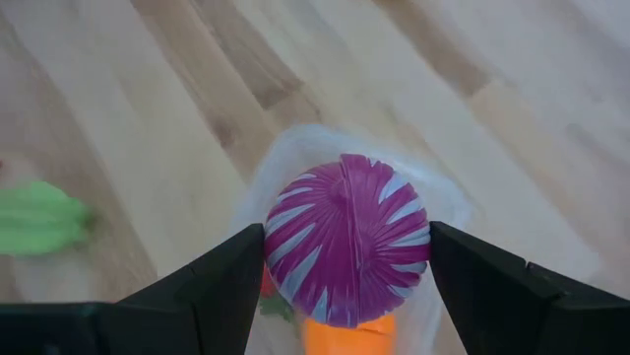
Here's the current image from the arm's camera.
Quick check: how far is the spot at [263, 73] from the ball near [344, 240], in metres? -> 0.211 metres
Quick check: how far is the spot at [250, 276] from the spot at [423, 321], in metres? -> 0.168 metres
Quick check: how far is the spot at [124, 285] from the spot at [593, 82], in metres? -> 0.387 metres
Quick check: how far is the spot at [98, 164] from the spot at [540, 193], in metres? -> 0.337 metres
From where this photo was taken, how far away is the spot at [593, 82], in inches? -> 9.8 inches
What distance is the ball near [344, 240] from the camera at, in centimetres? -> 8.9 centimetres
